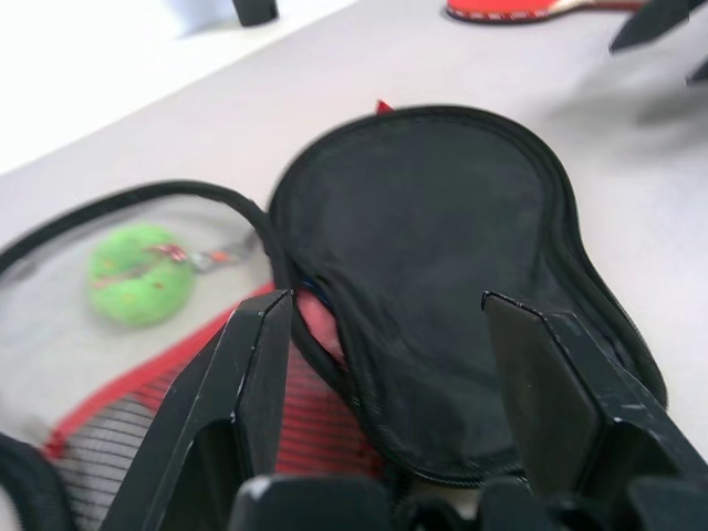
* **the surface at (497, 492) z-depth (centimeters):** 5.4
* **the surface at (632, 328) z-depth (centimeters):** 17.1
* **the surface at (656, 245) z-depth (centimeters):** 21.2
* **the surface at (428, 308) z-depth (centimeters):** 20.0
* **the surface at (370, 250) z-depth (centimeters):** 23.0
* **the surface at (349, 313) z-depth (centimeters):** 19.7
